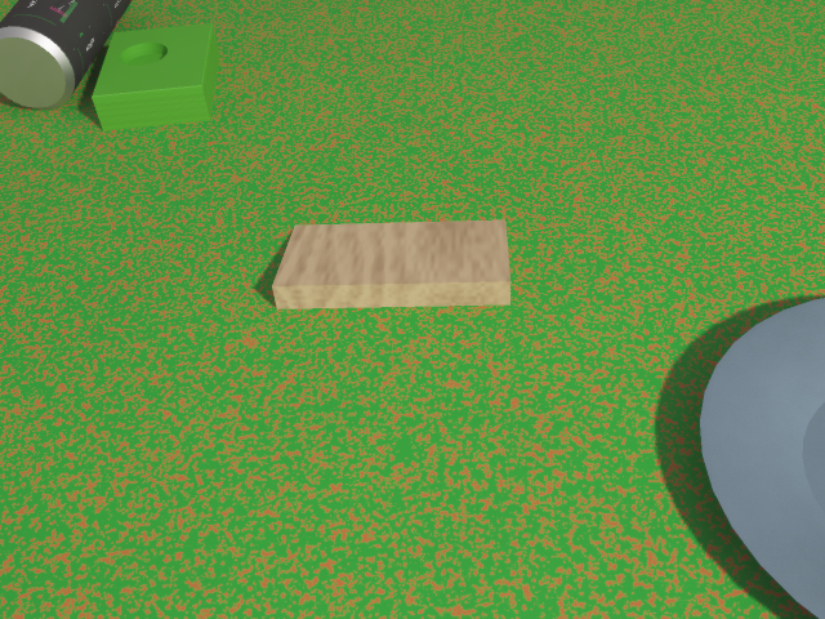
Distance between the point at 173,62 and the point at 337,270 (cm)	20.8
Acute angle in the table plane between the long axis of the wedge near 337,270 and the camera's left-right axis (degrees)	2
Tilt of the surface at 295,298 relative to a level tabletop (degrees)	90
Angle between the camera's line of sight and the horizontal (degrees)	43
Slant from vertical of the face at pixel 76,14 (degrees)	35
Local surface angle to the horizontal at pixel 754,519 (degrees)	12
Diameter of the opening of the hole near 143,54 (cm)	2.9
